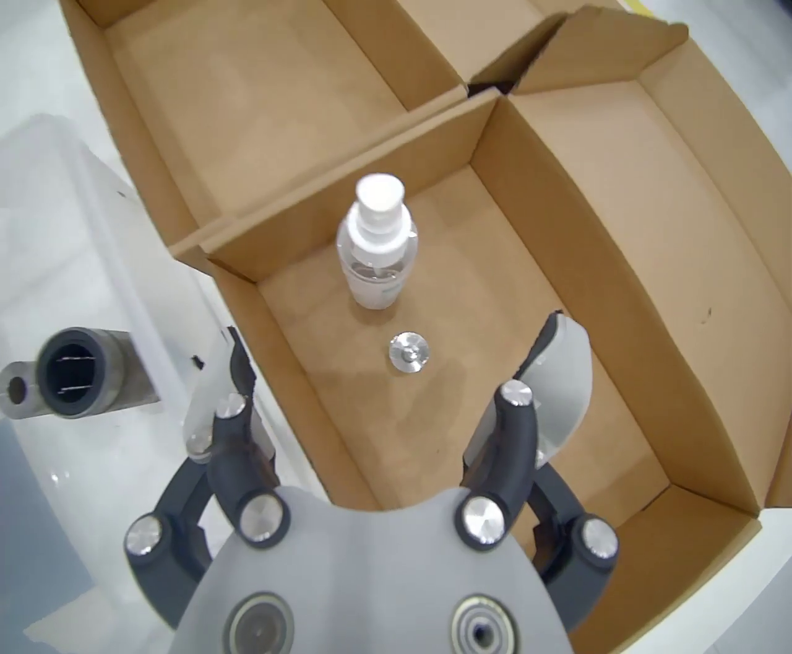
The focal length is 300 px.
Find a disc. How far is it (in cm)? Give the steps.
Position in the image: (407, 351)
Edge pixels: (388, 352), (429, 352)
Apparent size = 429 - 388 = 41 px
True size ≈ 3.1 cm
Distance from the camera = focal length × true size / apparent size = 300 × 3.1 / 41 = 22.7 cm
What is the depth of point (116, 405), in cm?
17.3
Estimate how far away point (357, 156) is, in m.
0.17
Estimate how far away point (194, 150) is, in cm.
24.1
